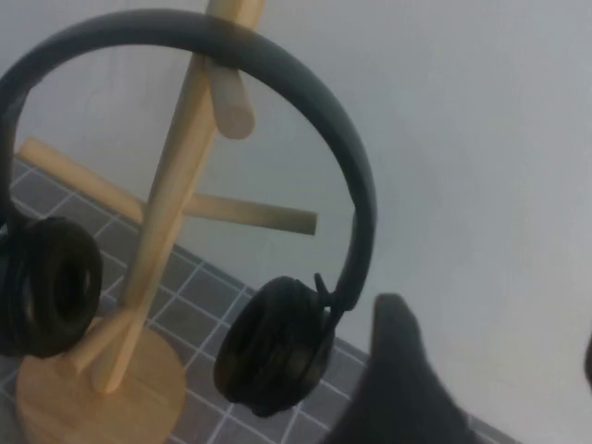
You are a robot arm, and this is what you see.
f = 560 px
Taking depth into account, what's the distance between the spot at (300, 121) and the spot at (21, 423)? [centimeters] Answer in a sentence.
My estimate is 34.5 cm.

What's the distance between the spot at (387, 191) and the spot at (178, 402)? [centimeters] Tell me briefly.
About 26.4 cm.

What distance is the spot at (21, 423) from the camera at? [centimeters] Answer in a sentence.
The spot at (21, 423) sits about 43.6 cm away.

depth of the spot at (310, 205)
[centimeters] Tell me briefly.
Roughly 55.8 cm from the viewpoint.

